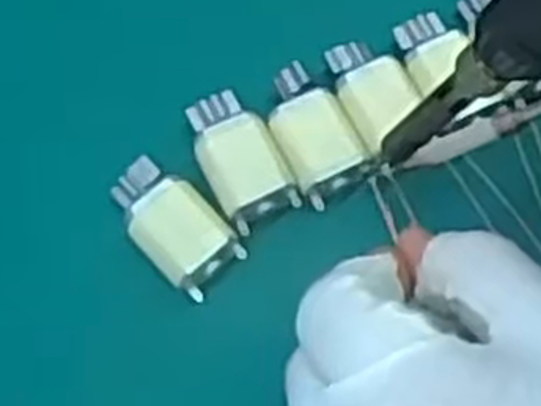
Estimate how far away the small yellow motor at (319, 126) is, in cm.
32.8
